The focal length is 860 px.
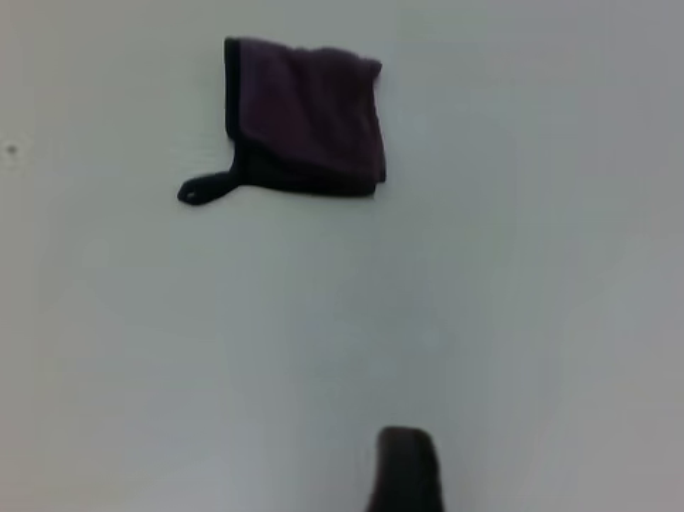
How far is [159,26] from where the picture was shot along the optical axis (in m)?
0.62

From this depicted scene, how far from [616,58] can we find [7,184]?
440 mm

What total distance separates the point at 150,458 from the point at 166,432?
0.02 meters

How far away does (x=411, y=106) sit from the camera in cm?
61.1

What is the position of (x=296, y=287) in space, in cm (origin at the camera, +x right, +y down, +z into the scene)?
(-2.9, 2.0, 54.1)

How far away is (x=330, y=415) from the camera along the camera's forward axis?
20.02 inches

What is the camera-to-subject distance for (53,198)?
0.55 metres

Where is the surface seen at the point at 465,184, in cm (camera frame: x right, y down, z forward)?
(8.3, -4.8, 58.7)

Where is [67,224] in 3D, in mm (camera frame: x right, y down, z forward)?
(-175, -20, 543)

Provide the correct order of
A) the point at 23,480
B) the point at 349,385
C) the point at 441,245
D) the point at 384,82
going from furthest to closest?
the point at 384,82, the point at 441,245, the point at 349,385, the point at 23,480

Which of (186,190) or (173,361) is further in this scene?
(186,190)

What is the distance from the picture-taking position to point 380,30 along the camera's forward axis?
25.14 inches

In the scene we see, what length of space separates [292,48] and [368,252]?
168mm

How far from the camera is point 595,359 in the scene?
54.1cm

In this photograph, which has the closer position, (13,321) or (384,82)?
(13,321)

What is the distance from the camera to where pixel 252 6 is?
0.64m

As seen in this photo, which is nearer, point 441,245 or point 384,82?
point 441,245

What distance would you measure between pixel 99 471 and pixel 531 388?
0.847 feet

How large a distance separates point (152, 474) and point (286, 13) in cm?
34.6

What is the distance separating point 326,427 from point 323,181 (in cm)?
16.1

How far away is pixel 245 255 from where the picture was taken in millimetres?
547

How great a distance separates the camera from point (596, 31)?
658mm

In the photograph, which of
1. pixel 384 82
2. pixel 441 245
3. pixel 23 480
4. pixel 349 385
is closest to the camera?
pixel 23 480
